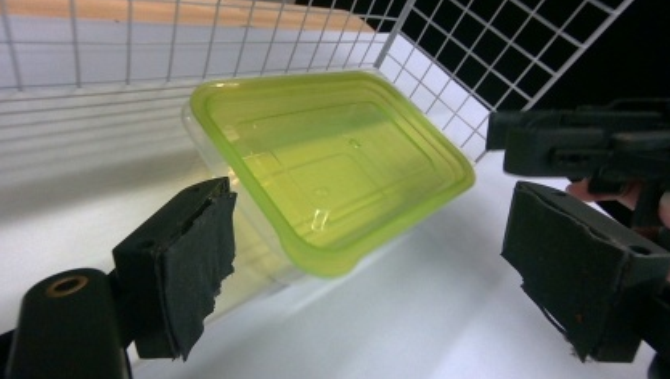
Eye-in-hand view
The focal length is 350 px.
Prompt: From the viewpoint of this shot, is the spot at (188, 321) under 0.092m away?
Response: Yes

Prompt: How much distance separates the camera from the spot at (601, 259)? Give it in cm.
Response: The camera is 6.9cm from the spot at (601, 259).

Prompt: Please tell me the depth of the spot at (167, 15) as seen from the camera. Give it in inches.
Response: Approximately 11.6in.

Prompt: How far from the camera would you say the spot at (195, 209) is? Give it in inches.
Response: I'd estimate 3.2in.

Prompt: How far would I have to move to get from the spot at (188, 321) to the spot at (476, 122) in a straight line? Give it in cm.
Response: Around 43.5cm, point to point.

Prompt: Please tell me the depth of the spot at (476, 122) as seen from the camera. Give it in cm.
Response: The camera is 43.8cm from the spot at (476, 122).

